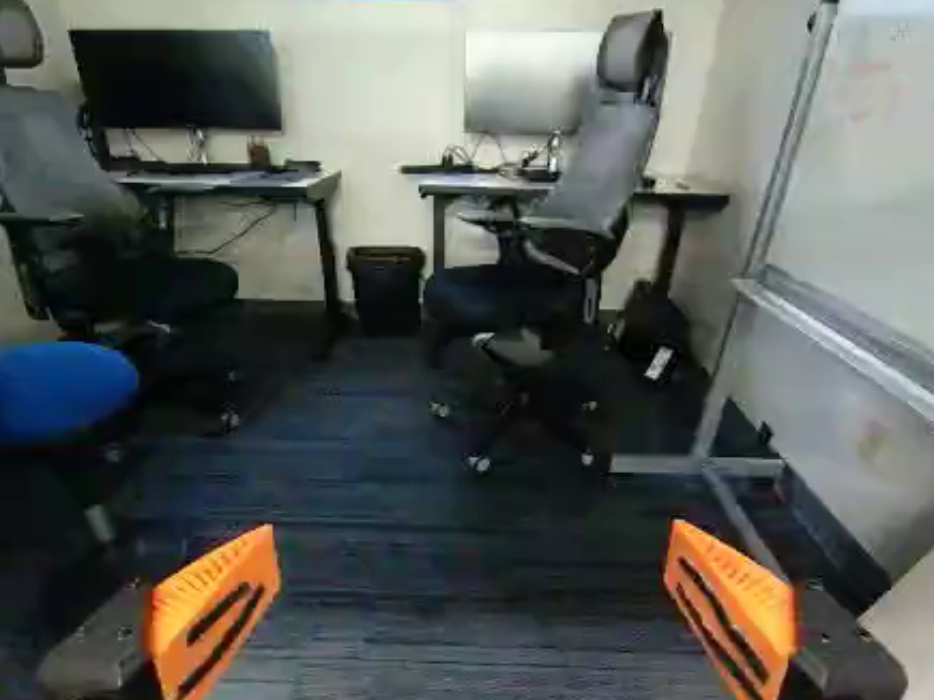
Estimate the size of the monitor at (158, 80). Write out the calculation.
Physical size ≈ 79.8 cm
Endpoints: (82, 80), (278, 80)
Size in the image = 278 − 82 = 196 px
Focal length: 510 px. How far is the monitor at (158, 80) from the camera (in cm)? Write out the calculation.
Distance = focal length × physical size ÷ size in the image = 510 × 79.8 ÷ 196 = 207.6 cm
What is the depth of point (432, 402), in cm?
199.3
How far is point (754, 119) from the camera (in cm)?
187.8
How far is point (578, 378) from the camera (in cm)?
222.2
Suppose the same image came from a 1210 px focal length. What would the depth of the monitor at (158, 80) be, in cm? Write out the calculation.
Distance = focal length × physical size ÷ size in the image = 1210 × 79.8 ÷ 196 = 492.6 cm
